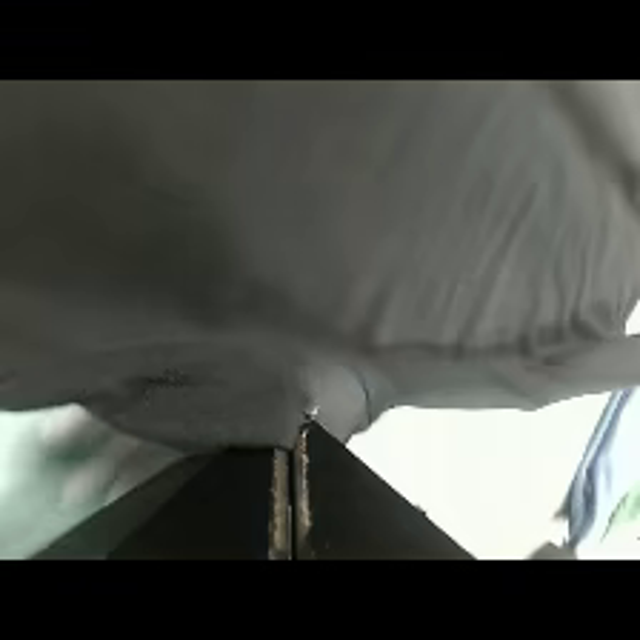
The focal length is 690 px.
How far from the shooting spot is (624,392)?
73.0 cm

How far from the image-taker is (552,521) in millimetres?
751

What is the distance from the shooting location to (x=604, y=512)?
0.78 m

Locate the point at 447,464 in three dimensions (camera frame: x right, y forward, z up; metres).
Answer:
(0.100, 0.464, -0.090)

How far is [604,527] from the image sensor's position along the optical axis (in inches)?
31.58

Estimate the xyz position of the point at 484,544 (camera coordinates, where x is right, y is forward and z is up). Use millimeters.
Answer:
(164, 606, -188)

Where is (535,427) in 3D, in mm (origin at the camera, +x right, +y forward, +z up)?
(197, 570, -80)

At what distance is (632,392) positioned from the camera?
2.385 ft

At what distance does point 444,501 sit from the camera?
0.49 meters

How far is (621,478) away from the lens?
798 mm

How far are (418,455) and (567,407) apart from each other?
0.25 metres

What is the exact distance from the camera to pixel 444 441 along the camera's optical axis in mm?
442

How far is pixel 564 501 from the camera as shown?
2.496 feet
